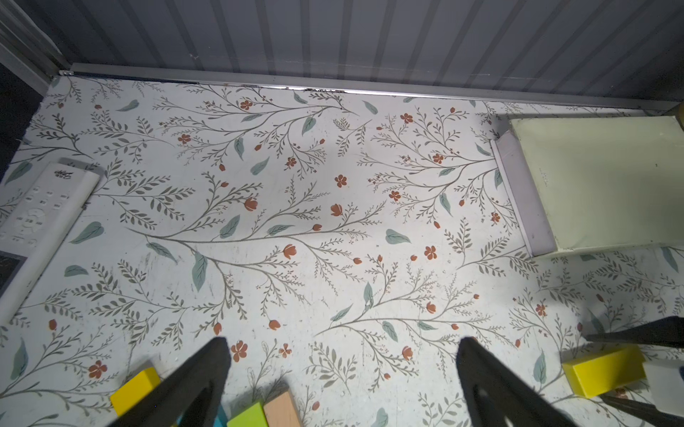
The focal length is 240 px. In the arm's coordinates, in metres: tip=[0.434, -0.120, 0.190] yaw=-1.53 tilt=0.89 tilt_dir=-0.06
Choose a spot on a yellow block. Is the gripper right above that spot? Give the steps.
Yellow block: at (597, 372)
Where the gripper would land: (322, 333)
Gap right in the image ≈ 0.290 m
Gap up in the image ≈ -0.036 m
Image right, in the arm's axes = (cos(yaw), sin(yaw)) = (cos(-1.53), sin(-1.53)) = (0.041, -0.999)
Image up, in the arm's axes = (-sin(yaw), cos(yaw)) = (0.999, 0.041)
Move = gap right × image right + gap up × image up = 0.290 × (0.041, -0.999) + (-0.036) × (0.999, 0.041) = (-0.024, -0.291) m
New position = tip + move = (0.434, -0.120) + (-0.024, -0.291) = (0.410, -0.411) m
Distance to move = √((-0.024)² + (-0.291)²) = 0.292 m
Lined up (within 0.02 m)? 0.292 ≥ 0.02, so no
